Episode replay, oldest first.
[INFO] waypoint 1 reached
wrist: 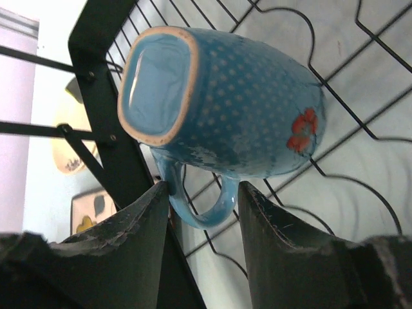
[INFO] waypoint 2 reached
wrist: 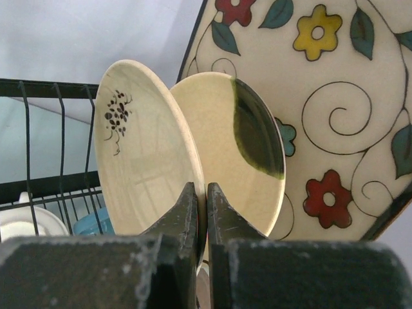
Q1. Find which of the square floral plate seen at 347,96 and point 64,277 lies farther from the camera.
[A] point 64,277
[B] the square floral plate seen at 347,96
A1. B

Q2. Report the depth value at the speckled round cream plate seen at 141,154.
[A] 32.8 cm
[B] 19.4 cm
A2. B

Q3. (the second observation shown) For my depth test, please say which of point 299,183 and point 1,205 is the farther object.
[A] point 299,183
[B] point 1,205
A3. B

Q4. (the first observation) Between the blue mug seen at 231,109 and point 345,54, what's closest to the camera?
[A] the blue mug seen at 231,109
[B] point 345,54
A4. A

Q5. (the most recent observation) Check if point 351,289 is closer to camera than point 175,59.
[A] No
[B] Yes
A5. B

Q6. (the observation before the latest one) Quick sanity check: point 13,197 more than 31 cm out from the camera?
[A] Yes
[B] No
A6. A

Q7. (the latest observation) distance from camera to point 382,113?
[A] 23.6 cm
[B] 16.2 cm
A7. B

